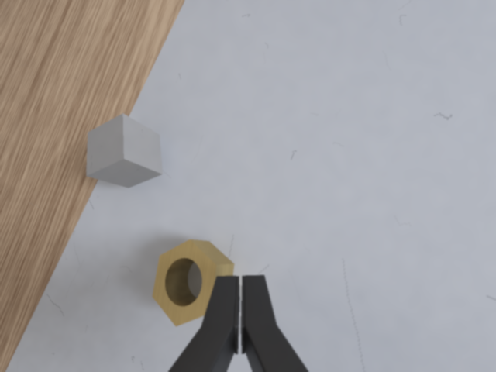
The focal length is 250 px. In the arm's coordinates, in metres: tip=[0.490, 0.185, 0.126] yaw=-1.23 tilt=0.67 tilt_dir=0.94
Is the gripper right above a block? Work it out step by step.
Block: pixel (123, 153)
Where the gripper would land, going straight down: (268, 279)
Gap right in the picture ≈ -0.081 m
Gap up in the picture ≈ 0.077 m
Picture right, in the arm's axes = (cos(yaw), sin(yaw)) = (cos(-1.23), sin(-1.23)) = (0.334, -0.942)
Picture up, in the arm's axes = (-sin(yaw), cos(yaw)) = (0.942, 0.334)
Move = gap right * picture right + gap up * picture up = -0.081 * (0.334, -0.942) + 0.077 * (0.942, 0.334) = (0.045, 0.102) m
New position = tip + move = (0.490, 0.185) + (0.045, 0.102) = (0.535, 0.287) m
Length of the move = sqrt(0.045^2 + 0.102^2) = 0.111 m
Lined up (within 0.02 m)? 0.111 >= 0.02, so no
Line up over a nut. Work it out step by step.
Nut: pixel (177, 276)
Where the gripper would land, going straight down: (268, 279)
Gap right in the picture ≈ -0.053 m
Gap up in the picture ≈ 0.002 m
Picture right, in the arm's axes = (cos(yaw), sin(yaw)) = (cos(-1.23), sin(-1.23)) = (0.334, -0.942)
Picture up, in the arm's axes = (-sin(yaw), cos(yaw)) = (0.942, 0.334)
Move = gap right * picture right + gap up * picture up = -0.053 * (0.334, -0.942) + 0.002 * (0.942, 0.334) = (-0.016, 0.051) m
New position = tip + move = (0.490, 0.185) + (-0.016, 0.051) = (0.474, 0.236) m
Length of the move = sqrt((-0.016)^2 + 0.051^2) = 0.053 m
Already lined up (within 0.02 m)? 0.053 >= 0.02, so no
